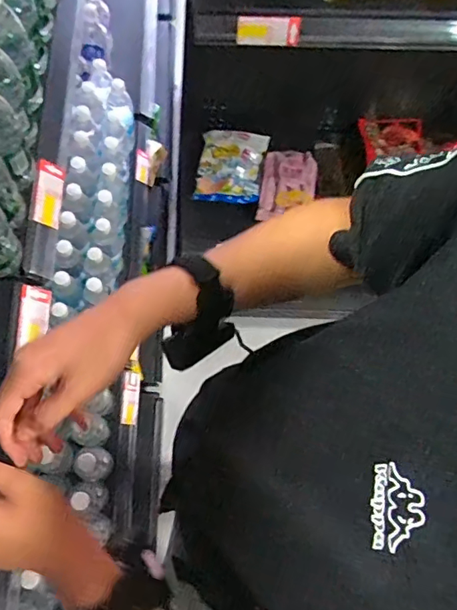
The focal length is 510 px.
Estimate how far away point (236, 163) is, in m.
1.301
